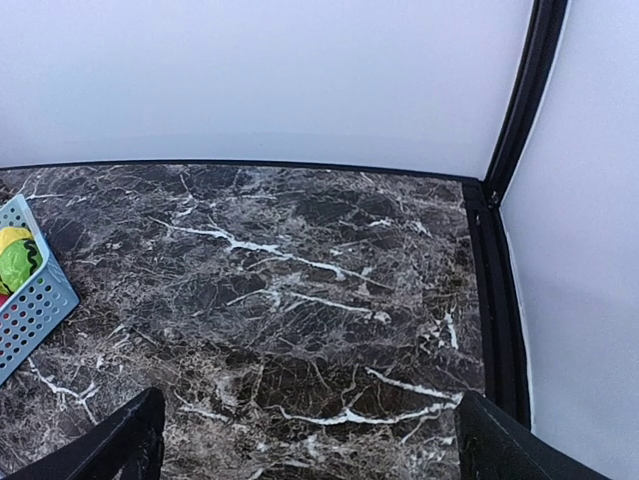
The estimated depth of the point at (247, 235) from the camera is 40.3 centimeters.
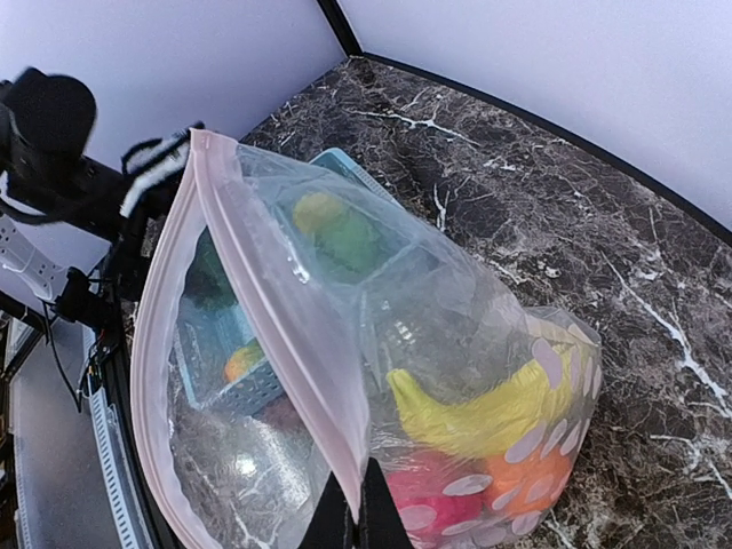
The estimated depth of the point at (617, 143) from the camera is 40.2 centimeters.
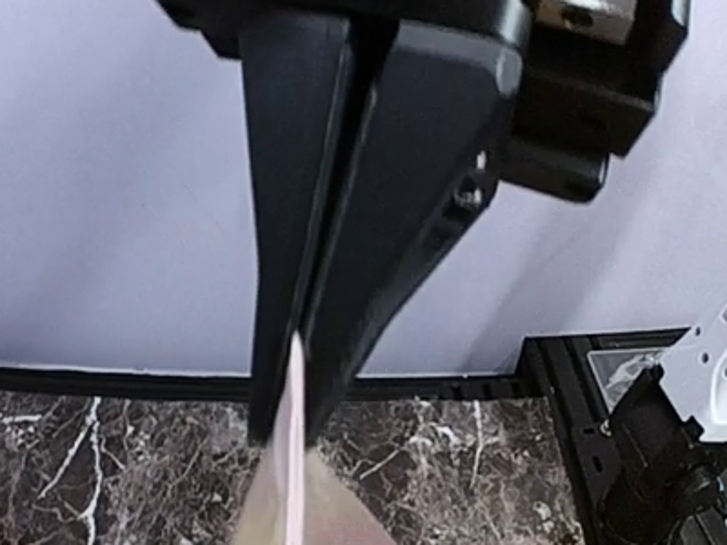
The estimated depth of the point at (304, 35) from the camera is 9.7 centimeters.
